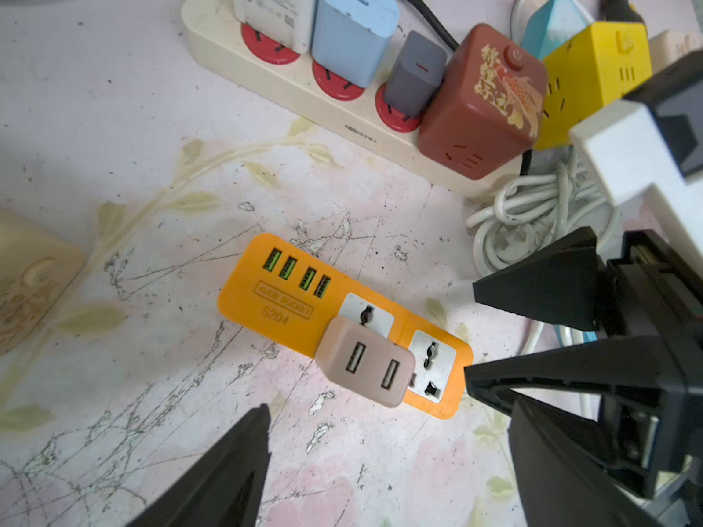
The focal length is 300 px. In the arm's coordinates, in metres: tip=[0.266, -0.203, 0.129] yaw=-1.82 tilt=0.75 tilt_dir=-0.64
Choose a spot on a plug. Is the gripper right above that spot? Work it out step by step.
Plug: at (366, 360)
Going straight down, the gripper lands at: (362, 397)
Offset right in the picture ≈ 0.000 m
Offset up in the picture ≈ 0.015 m
Picture right, in the arm's axes = (cos(yaw), sin(yaw)) = (cos(-1.82), sin(-1.82)) = (-0.247, -0.969)
Picture up, in the arm's axes = (-sin(yaw), cos(yaw)) = (0.969, -0.247)
Move = offset right * picture right + offset up * picture up = 0.000 * (-0.247, -0.969) + 0.015 * (0.969, -0.247) = (0.015, -0.004) m
New position = tip + move = (0.266, -0.203) + (0.015, -0.004) = (0.281, -0.207) m
Distance to move = sqrt(0.015^2 + (-0.004)^2) = 0.016 m
Lined up (within 0.02 m)? 0.016 < 0.02, so yes
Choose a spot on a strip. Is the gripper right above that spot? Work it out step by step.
Strip: at (290, 292)
Going straight down, the gripper lands at: (362, 397)
Offset right in the picture ≈ -0.032 m
Offset up in the picture ≈ 0.046 m
Picture right, in the arm's axes = (cos(yaw), sin(yaw)) = (cos(-1.82), sin(-1.82)) = (-0.247, -0.969)
Picture up, in the arm's axes = (-sin(yaw), cos(yaw)) = (0.969, -0.247)
Move = offset right * picture right + offset up * picture up = -0.032 * (-0.247, -0.969) + 0.046 * (0.969, -0.247) = (0.052, 0.020) m
New position = tip + move = (0.266, -0.203) + (0.052, 0.020) = (0.318, -0.183) m
Distance to move = sqrt(0.052^2 + 0.020^2) = 0.056 m
Lined up (within 0.02 m)? 0.056 >= 0.02, so no
